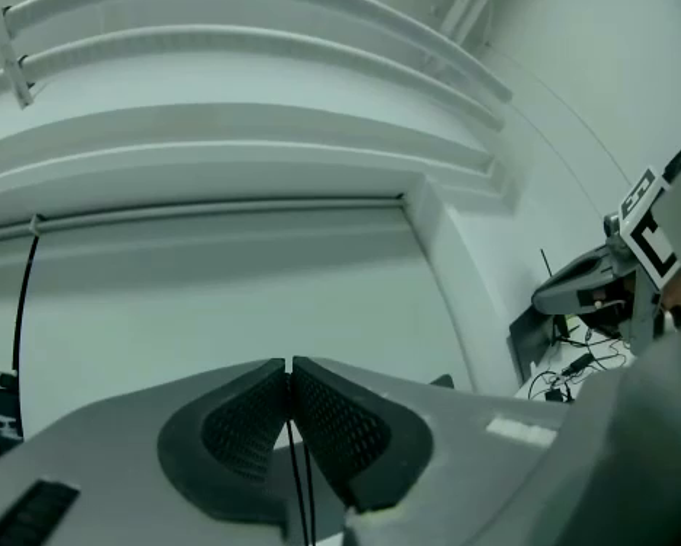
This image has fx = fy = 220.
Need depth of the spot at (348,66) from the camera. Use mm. 612 millimeters
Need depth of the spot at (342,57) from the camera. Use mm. 575 millimeters
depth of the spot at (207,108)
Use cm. 55.8 centimeters
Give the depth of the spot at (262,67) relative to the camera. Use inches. 30.5 inches
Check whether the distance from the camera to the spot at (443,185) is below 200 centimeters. Yes
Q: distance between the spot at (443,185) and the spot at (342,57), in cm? 80.9 centimeters
